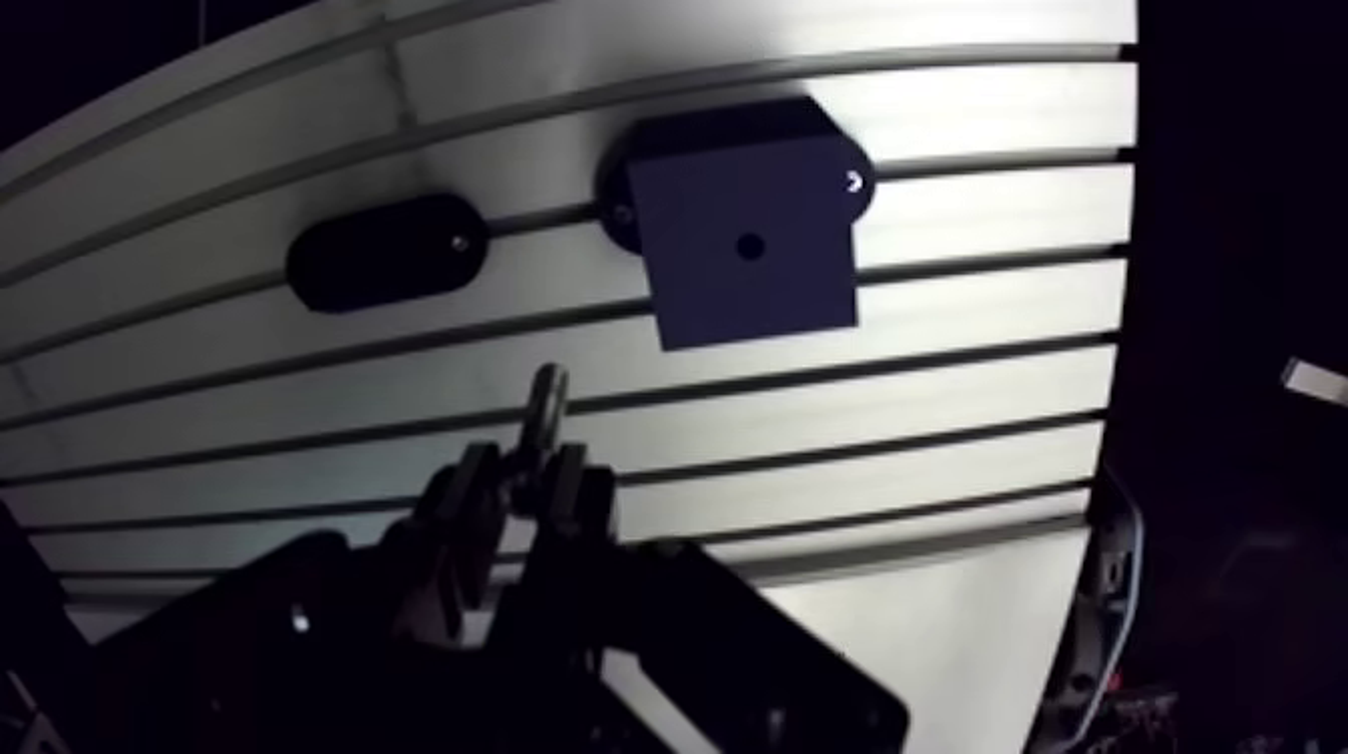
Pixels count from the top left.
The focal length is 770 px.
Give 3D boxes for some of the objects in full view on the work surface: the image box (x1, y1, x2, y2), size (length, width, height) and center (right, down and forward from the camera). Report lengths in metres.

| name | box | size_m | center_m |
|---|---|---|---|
| dark box with hole | [600, 98, 875, 349] | [0.112, 0.076, 0.071] | [0.026, -0.066, 0.294] |

